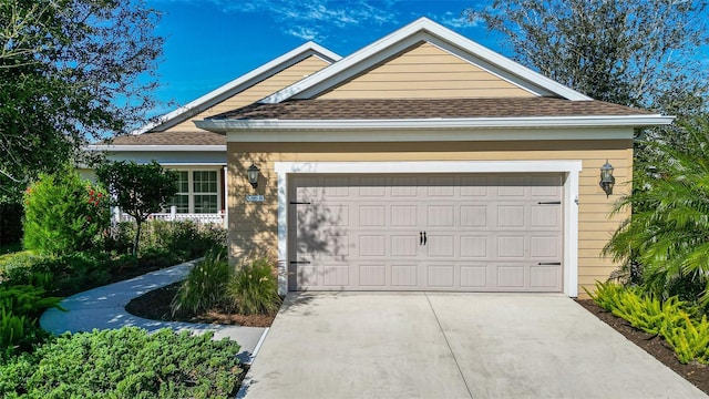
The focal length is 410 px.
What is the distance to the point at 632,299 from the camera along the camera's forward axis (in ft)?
19.4

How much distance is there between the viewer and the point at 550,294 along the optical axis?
729 centimetres

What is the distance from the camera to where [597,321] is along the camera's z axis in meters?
5.95

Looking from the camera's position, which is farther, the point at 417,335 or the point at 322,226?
the point at 322,226

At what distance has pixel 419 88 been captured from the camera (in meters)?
8.27

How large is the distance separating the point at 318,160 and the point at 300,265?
1.93m

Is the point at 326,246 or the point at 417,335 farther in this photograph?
the point at 326,246

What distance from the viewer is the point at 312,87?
8148mm

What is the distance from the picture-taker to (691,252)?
203 inches

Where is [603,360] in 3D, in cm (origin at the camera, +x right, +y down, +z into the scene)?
(283, 184, 469)

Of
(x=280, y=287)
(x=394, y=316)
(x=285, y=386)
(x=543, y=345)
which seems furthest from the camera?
(x=280, y=287)

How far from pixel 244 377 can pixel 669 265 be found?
528 centimetres

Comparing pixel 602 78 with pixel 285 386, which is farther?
pixel 602 78

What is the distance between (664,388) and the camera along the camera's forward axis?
4074mm

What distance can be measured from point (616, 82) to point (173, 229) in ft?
47.5

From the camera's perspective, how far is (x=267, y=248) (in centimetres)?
725

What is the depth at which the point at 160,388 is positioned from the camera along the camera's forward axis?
381 centimetres

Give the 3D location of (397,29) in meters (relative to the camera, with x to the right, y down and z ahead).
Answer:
(0.84, -3.34, 8.07)

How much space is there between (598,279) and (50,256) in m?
12.0

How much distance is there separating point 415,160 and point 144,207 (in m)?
6.99

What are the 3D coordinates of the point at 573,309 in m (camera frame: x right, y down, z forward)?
(3.44, 1.73, 6.46)

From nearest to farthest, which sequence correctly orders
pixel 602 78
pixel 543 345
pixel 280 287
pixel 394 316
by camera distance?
pixel 543 345
pixel 394 316
pixel 280 287
pixel 602 78

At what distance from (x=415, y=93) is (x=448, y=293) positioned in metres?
3.92
